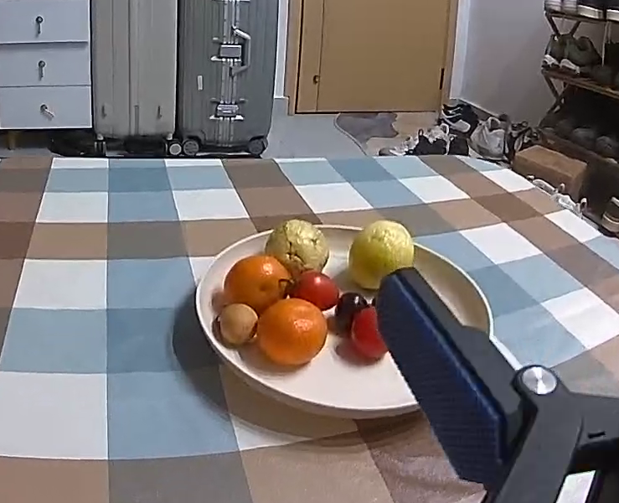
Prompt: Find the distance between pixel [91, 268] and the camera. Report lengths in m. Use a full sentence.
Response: Along the camera's viewing axis, pixel [91, 268] is 0.371 m out.

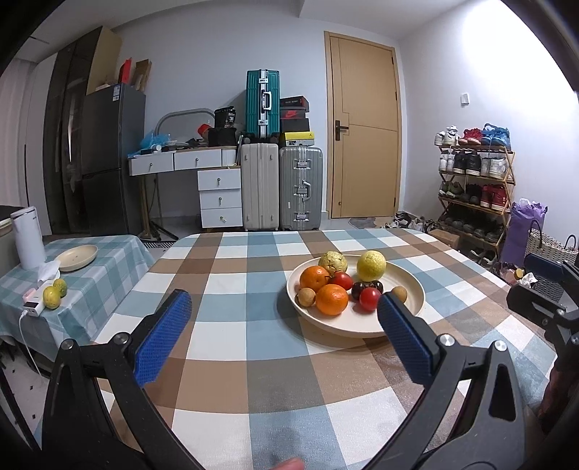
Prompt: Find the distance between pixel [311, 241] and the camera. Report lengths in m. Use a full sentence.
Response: Along the camera's viewing axis, pixel [311, 241] is 0.530 m out.

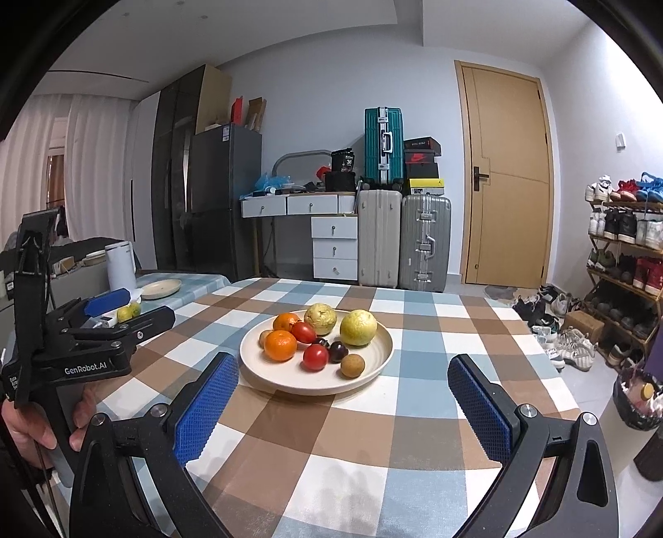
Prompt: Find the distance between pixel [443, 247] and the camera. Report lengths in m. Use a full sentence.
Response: Along the camera's viewing axis, pixel [443, 247] is 1.654 m out.

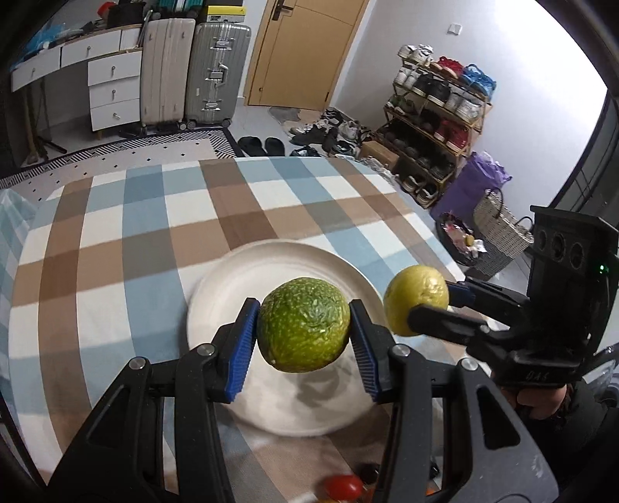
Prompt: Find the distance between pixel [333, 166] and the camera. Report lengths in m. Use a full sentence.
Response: Along the camera's viewing axis, pixel [333, 166] is 0.484 m out.

